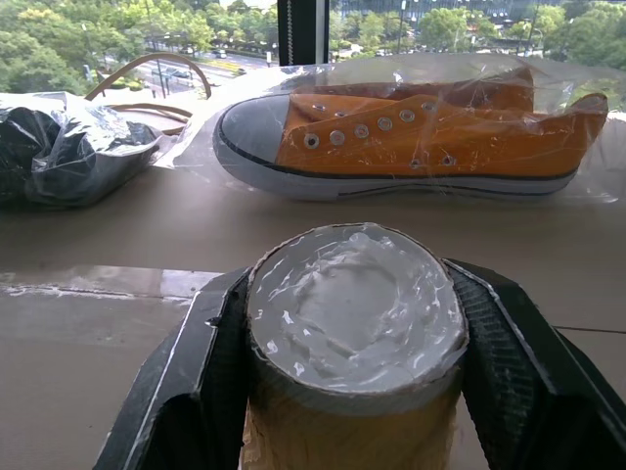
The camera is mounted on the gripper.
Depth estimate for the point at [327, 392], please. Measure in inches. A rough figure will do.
3
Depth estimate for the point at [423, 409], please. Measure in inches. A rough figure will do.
3
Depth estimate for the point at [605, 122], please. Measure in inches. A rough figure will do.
10
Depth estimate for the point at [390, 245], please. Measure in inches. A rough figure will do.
4
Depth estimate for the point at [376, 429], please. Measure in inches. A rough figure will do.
3
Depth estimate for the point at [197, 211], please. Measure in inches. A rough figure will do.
10
